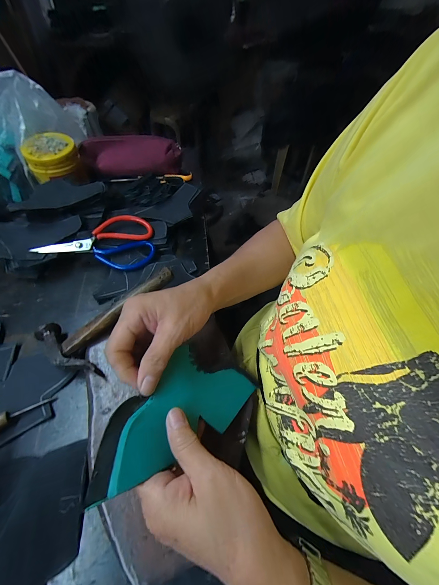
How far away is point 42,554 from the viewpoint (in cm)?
19.9

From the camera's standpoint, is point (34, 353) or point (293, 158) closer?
point (34, 353)

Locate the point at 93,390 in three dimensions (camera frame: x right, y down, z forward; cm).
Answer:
(-14.6, 11.4, 27.3)

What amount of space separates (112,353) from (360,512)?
0.206m

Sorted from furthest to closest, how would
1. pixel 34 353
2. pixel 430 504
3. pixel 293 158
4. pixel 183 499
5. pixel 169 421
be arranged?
1. pixel 293 158
2. pixel 34 353
3. pixel 169 421
4. pixel 183 499
5. pixel 430 504

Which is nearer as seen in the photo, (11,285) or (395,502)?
(395,502)

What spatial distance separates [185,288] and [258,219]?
5.100 feet

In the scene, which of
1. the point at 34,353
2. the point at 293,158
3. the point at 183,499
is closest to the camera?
the point at 183,499

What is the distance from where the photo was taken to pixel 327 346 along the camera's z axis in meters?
0.185

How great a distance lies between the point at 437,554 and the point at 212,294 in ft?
0.713

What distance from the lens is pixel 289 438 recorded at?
21.5 centimetres

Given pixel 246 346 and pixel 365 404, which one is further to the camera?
pixel 246 346

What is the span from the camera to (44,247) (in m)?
0.378

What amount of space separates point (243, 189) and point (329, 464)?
1.886 meters

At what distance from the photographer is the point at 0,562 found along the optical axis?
187 mm

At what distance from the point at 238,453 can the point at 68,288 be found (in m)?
0.344

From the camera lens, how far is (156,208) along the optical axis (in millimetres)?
458

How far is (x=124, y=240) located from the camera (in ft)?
1.351

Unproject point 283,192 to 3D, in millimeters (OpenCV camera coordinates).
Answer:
(493, -779, 1833)

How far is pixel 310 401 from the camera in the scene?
188 millimetres

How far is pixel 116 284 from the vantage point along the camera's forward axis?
38.7cm

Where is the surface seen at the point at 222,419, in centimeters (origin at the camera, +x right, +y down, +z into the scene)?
(0.3, 12.8, 23.7)

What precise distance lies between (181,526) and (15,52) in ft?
8.831
